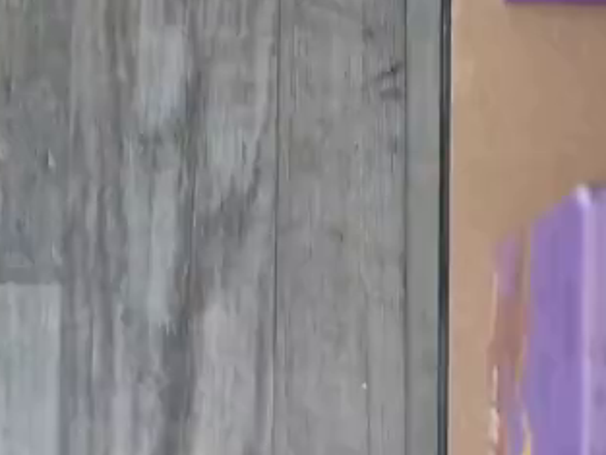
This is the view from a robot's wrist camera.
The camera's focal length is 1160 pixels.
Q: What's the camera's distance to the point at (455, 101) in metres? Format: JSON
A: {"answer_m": 0.353}
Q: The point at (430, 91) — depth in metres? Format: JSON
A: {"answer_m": 0.422}
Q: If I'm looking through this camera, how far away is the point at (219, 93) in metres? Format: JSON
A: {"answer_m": 0.430}
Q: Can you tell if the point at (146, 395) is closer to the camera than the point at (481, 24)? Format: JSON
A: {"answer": false}
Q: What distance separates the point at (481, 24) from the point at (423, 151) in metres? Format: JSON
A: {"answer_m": 0.077}
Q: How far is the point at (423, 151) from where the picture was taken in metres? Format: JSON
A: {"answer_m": 0.421}
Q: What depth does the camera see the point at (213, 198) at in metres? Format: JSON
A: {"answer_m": 0.428}
